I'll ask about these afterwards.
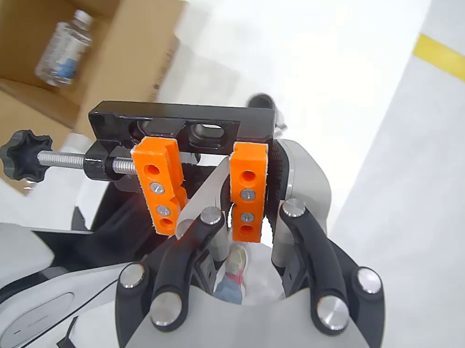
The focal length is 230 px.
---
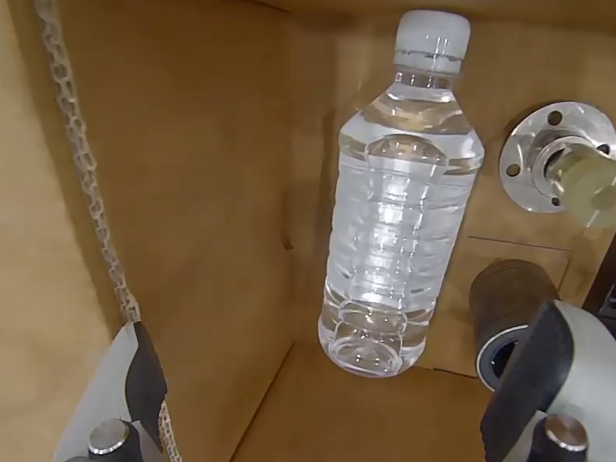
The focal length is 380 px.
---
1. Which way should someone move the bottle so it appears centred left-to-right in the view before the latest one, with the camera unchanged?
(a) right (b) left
a
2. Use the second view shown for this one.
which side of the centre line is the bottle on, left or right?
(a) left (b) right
b
